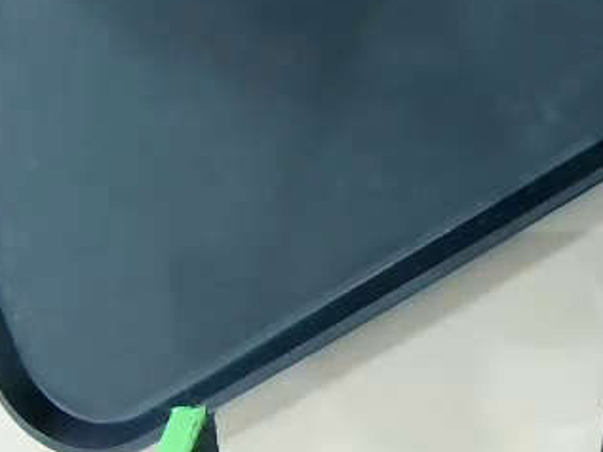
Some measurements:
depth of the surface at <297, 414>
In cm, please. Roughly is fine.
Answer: 26 cm
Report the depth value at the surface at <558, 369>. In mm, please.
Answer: 234 mm
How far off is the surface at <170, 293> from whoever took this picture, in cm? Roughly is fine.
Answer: 27 cm
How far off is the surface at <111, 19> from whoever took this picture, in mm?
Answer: 297 mm
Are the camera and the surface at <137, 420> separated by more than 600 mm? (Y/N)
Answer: N
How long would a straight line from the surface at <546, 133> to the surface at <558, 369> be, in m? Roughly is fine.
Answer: 0.09 m
